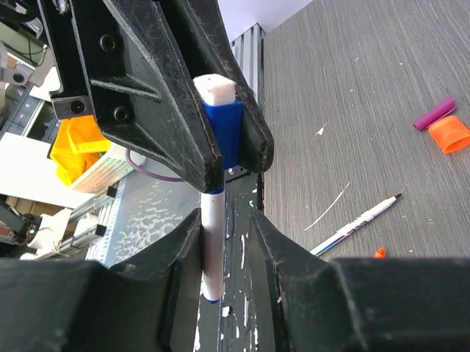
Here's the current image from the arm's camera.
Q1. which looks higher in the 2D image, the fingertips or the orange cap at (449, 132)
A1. The orange cap at (449, 132).

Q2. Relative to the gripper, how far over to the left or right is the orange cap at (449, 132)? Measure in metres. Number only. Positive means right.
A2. 0.214

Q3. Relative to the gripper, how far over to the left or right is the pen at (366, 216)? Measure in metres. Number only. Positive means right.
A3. 0.147

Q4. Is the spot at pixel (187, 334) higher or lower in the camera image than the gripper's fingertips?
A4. Lower.

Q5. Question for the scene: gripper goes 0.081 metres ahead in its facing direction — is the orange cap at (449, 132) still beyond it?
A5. Yes.

